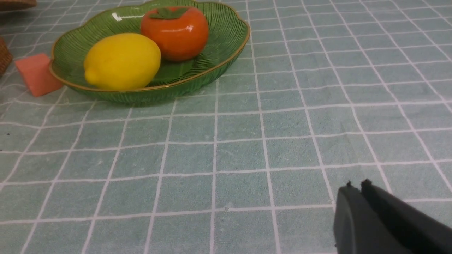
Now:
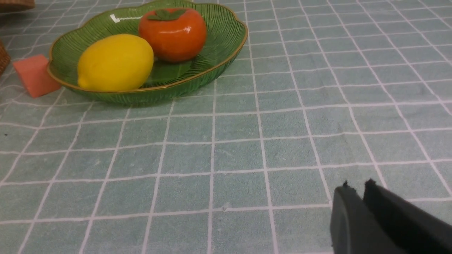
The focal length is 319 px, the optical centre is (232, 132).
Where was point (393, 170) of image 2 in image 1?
[396, 171]
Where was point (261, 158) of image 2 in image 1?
[263, 158]
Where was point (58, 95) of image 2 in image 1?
[60, 94]
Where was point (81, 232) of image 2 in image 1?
[83, 232]
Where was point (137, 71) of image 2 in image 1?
[139, 71]
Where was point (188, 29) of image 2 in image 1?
[190, 28]
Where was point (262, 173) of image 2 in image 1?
[264, 173]
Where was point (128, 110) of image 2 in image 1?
[130, 110]
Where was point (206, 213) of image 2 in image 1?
[208, 214]
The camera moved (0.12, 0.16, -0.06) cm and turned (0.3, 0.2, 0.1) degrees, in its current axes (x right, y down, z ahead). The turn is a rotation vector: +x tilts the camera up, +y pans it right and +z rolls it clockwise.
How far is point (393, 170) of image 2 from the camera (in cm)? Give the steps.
In image 1: (396, 171)
Lens distortion: small
Corrected for the turn = (396, 171) rotated by (-0.3, -0.2, -0.1) degrees = (395, 172)
Disparity in x = 395 − 393 = 2 px, too small to triangulate
Depth by eye ≈ 27.4 cm
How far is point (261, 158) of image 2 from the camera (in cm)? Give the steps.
In image 1: (263, 158)
Lens distortion: small
Corrected for the turn = (263, 158) rotated by (-0.3, -0.2, -0.1) degrees = (262, 160)
Disparity in y = 160 − 158 = 2 px, too small to triangulate
Depth by eye ≈ 29.5 cm
